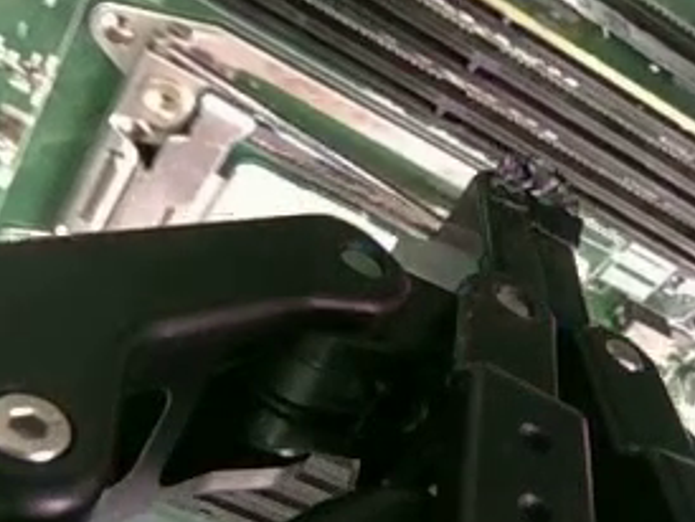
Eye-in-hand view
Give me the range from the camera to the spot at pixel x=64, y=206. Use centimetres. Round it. Depth: 20 centimetres.
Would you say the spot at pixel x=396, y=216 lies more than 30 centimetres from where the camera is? no
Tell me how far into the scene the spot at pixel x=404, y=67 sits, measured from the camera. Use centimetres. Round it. It's 17 centimetres away.
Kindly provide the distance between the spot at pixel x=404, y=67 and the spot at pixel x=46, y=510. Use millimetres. Somewhere around 118 millimetres.
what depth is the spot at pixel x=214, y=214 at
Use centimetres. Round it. I'd estimate 19 centimetres.
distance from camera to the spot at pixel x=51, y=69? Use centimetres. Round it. It's about 18 centimetres away.
